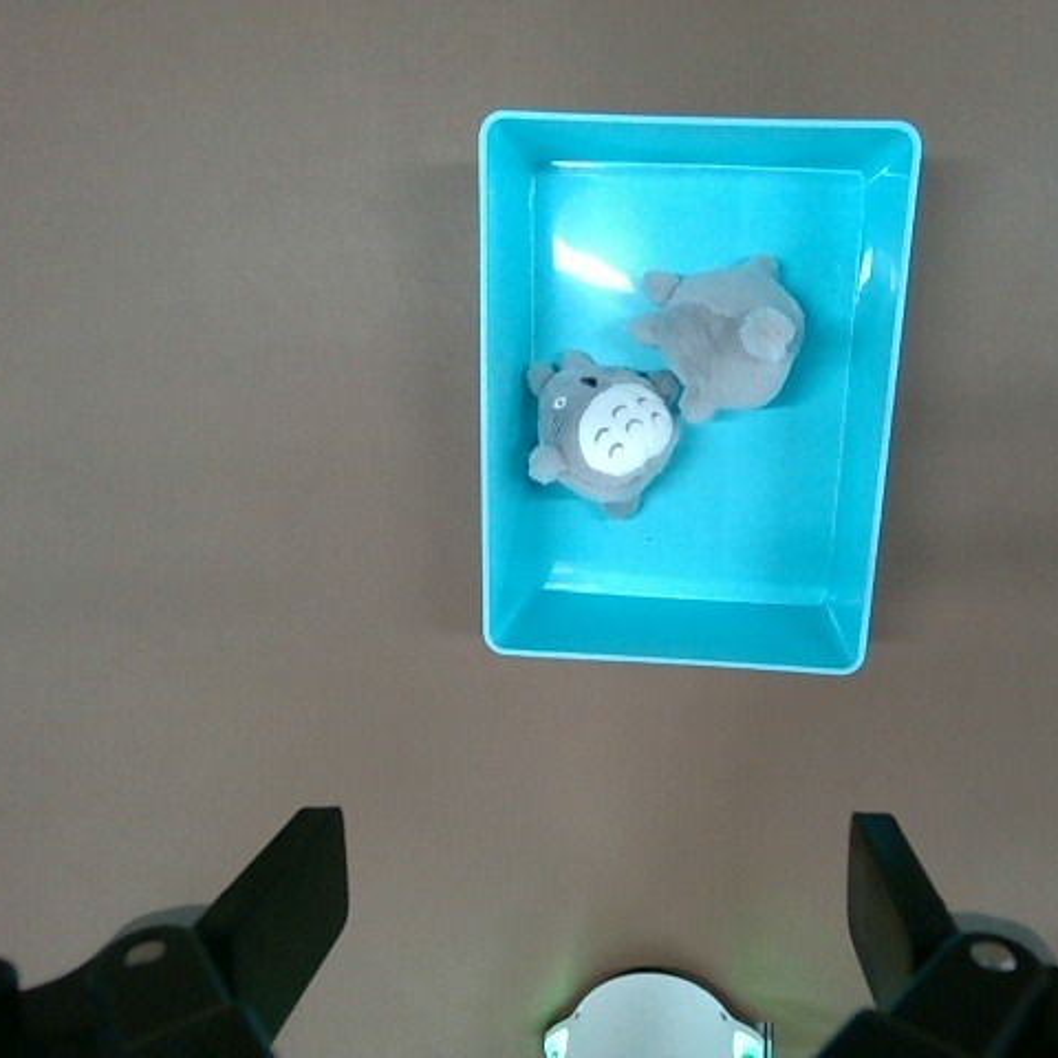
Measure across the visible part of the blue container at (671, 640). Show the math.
True size: about 24.5 cm
Edge pixels: (478, 386), (895, 399)
Size in pixels = sqrt((895 - 478)^2 + (399 - 386)^2) = 417 px
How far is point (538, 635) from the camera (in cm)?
56.9
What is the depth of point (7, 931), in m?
0.76
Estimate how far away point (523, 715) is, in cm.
67.2
